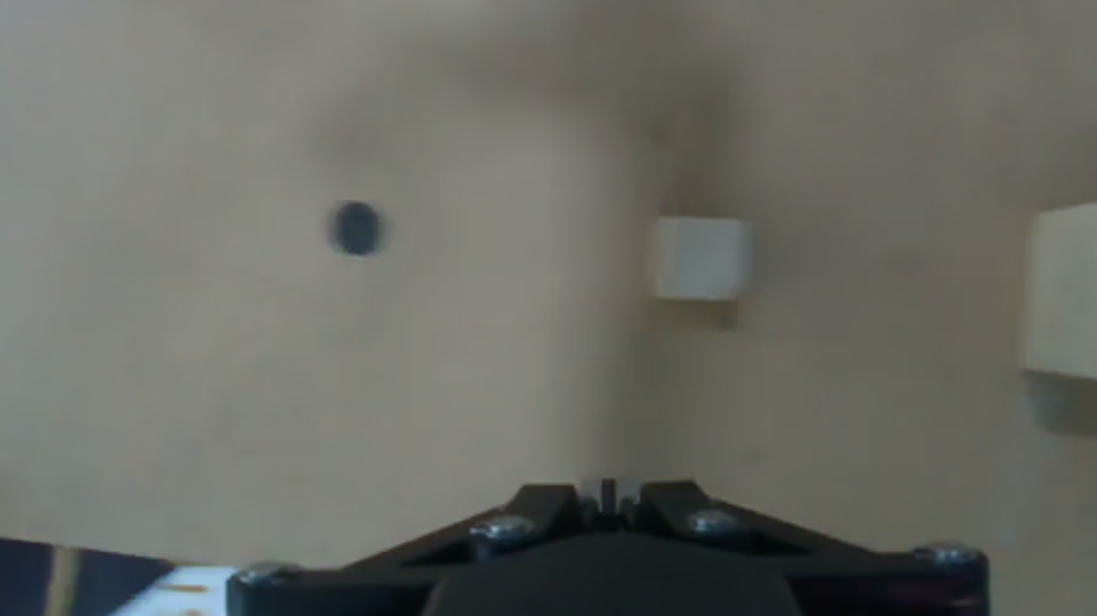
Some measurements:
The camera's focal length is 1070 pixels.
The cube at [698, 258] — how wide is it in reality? That'd be about 37 millimeters.
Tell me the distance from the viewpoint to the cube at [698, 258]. 394 millimeters.
